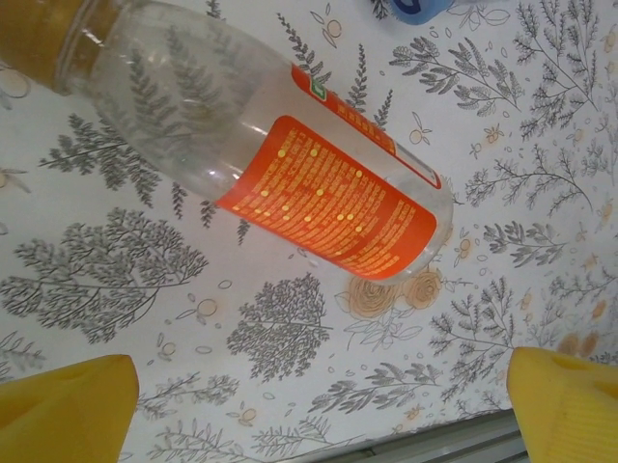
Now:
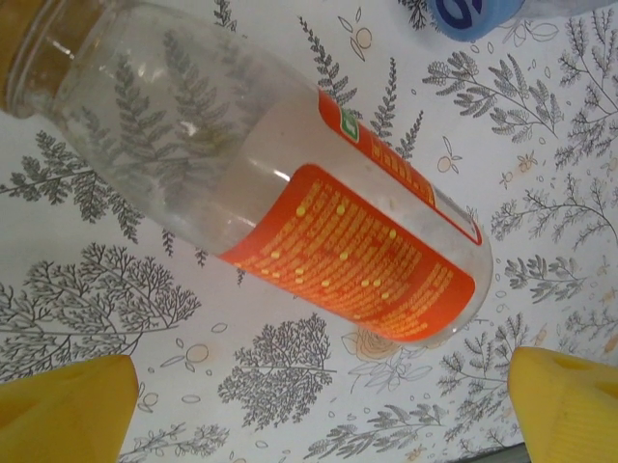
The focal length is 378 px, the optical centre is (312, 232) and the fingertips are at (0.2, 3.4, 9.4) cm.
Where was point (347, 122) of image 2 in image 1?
[315, 86]
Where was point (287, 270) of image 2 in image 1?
[275, 208]
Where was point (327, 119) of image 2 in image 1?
[299, 83]
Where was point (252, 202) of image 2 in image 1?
[243, 154]
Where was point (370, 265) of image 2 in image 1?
[342, 200]
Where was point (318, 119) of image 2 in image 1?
[291, 83]
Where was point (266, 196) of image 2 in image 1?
[254, 142]
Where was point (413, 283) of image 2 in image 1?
[381, 216]
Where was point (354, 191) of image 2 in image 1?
[324, 138]
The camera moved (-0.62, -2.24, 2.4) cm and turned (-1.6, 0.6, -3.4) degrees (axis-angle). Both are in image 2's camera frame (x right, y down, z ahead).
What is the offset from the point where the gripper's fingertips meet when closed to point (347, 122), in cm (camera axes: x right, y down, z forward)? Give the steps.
Same point in image 1: (315, 86)
Lens distortion: small
With the camera's turn undone = (315, 86) rotated by (1.6, -0.6, 3.4) degrees = (320, 74)
Shift in y = 74 − 122 = -48 px
Pixels from centre = 74 − 232 = -158 px
Depth = (focal length × move down − pixels from centre × move ahead) ÷ shift = (378 × (-2.24) − (-158) × 2.4) ÷ (-48) = (-846.72 − (-379.2)) ÷ (-48) = -467.52 ÷ (-48) = 9.7 cm
Right of the camera = (x − centre x) × depth ÷ focal length = (347 − 312) × 9.7 ÷ 378 = 0.9 cm
Down from the camera = (y − centre y) × depth ÷ focal length = (122 − 232) × 9.7 ÷ 378 = -2.8 cm
From the fingertips = (right, down, depth) − fingertips = (0.9, -2.8, 9.7) − (0.2, 3.4, 9.4) = (0.7, -6.2, 0.3) cm
Is that point where the fingertips would close? no
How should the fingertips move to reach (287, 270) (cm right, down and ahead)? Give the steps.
Same point in image 1: (275, 208)
Lens distortion: small
With the camera's turn undone = (275, 208) rotated by (1.6, -0.6, 3.4) degrees = (273, 195)
Shift in y = 195 − 270 = -75 px
Pixels from centre = 195 − 232 = -37 px
Depth = (focal length × move down − pixels from centre × move ahead) ÷ shift = (378 × (-2.24) − (-37) × 2.4) ÷ (-75) = (-846.72 − (-88.8)) ÷ (-75) = -757.92 ÷ (-75) = 10.1 cm
Right of the camera = (x − centre x) × depth ÷ focal length = (287 − 312) × 10.1 ÷ 378 = -0.7 cm
Down from the camera = (y − centre y) × depth ÷ focal length = (270 − 232) × 10.1 ÷ 378 = 1.0 cm
From the fingertips = (right, down, depth) − fingertips = (-0.7, 1.0, 10.1) − (0.2, 3.4, 9.4) = (-0.9, -2.4, 0.7) cm
Is that point where the fingertips would close? no
